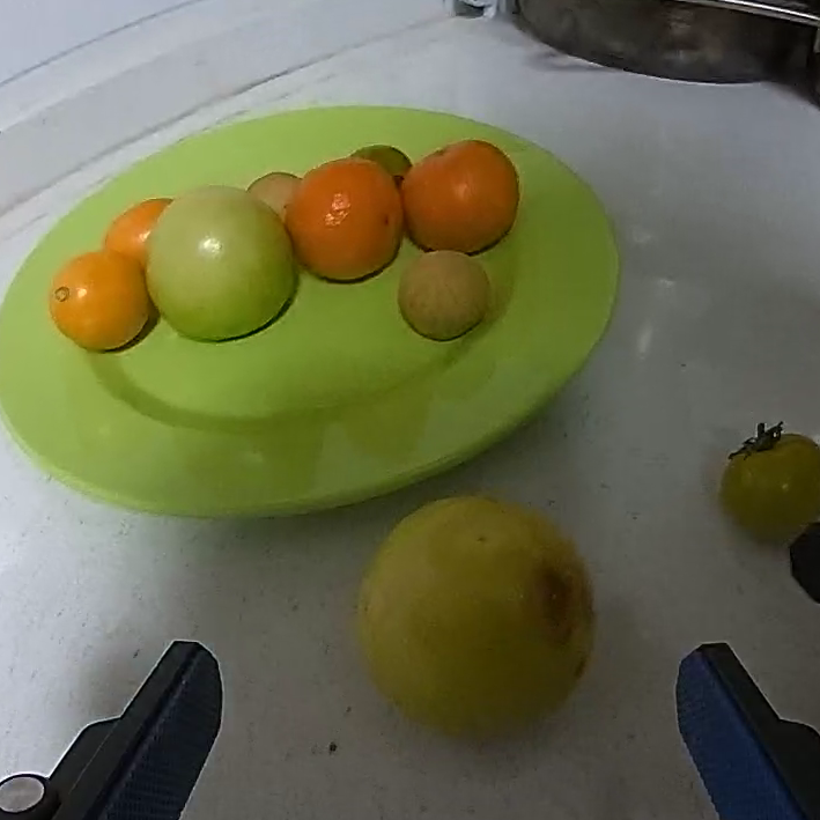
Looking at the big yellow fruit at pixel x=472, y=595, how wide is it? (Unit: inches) 1.7 inches
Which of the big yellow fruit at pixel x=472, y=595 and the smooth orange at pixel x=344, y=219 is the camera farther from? the smooth orange
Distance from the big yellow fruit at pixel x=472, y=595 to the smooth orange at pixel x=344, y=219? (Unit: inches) 5.5 inches
